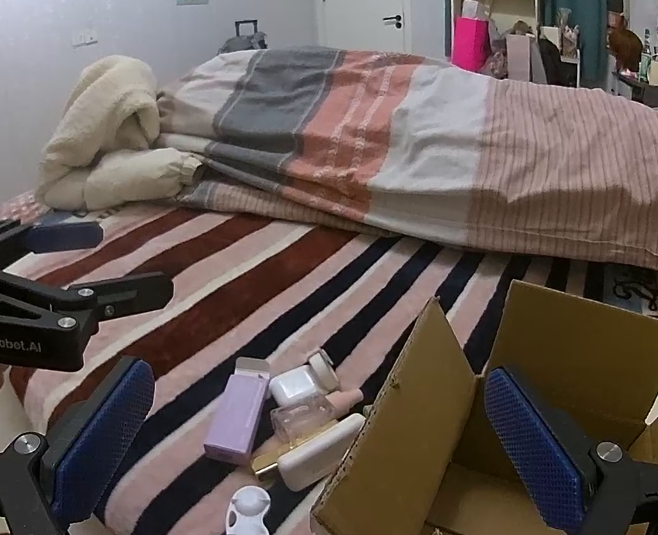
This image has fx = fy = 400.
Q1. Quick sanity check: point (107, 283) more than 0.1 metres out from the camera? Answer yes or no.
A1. Yes

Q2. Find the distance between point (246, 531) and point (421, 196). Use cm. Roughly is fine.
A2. ~49 centimetres

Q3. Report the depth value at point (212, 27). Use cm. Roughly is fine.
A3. ~233 centimetres

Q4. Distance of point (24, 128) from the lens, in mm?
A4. ~1593 millimetres

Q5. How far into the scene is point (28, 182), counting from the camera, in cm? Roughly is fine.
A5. ~172 centimetres

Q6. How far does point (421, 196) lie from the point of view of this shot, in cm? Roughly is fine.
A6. ~57 centimetres

